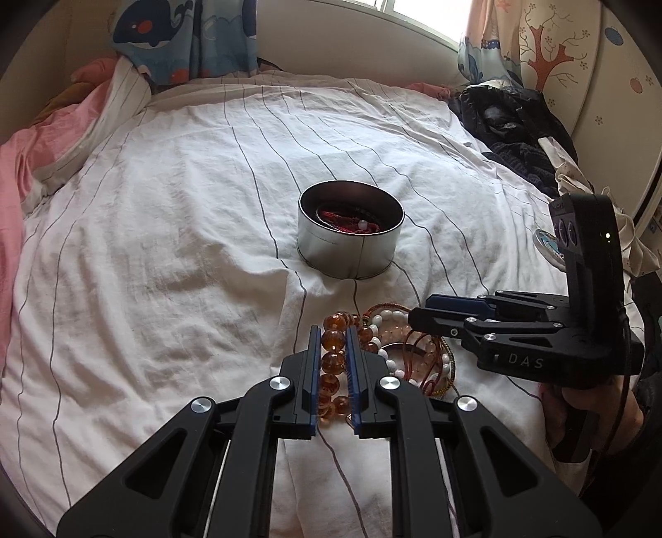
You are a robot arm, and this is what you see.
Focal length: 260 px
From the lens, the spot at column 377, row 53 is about 81.7 centimetres away.
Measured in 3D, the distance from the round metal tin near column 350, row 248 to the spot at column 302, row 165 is 20.2 centimetres.
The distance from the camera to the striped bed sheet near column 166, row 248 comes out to 18.3 centimetres.
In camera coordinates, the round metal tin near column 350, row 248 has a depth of 20.2 centimetres.
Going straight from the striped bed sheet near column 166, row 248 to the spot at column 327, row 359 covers 16.3 centimetres.
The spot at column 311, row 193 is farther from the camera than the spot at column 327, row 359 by 12.7 centimetres.
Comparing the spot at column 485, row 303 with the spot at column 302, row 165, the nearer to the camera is the spot at column 485, row 303.
